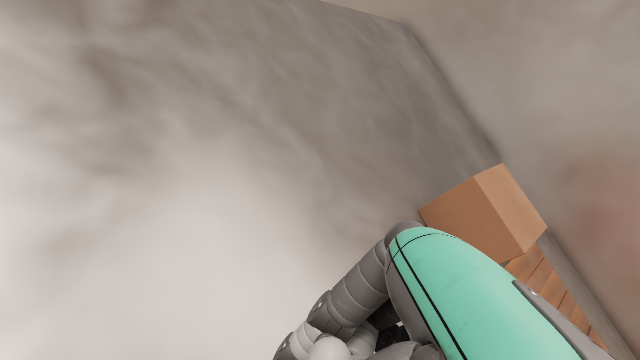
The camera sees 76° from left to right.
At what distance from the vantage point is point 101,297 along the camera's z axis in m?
0.195

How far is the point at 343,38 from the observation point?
0.518m

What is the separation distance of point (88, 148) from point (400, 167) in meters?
0.301

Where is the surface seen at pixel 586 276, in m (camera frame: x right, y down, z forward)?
(0.388, 0.141, 0.596)

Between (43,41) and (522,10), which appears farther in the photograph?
(522,10)

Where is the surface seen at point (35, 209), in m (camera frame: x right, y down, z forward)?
(-0.137, 0.014, 0.196)

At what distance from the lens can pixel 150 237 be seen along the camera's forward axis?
0.225m

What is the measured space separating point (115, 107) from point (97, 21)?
7.4 cm

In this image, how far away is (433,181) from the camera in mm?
469

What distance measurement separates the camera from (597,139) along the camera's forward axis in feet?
1.838

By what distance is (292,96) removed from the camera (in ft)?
1.249

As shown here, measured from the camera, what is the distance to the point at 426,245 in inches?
4.74

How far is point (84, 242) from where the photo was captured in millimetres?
202

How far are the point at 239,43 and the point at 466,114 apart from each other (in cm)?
42.6

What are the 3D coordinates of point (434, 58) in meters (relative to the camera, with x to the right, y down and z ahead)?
(0.192, -0.204, 0.685)

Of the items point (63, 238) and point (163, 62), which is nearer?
point (63, 238)

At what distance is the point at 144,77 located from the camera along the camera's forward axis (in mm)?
281

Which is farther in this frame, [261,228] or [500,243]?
[500,243]

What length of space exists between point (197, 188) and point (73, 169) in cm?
6.9

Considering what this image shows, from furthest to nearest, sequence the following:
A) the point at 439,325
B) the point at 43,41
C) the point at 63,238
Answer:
the point at 43,41 > the point at 63,238 > the point at 439,325

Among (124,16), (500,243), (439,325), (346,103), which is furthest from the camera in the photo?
(346,103)

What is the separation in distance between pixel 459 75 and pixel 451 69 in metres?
0.017

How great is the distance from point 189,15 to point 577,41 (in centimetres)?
50.8
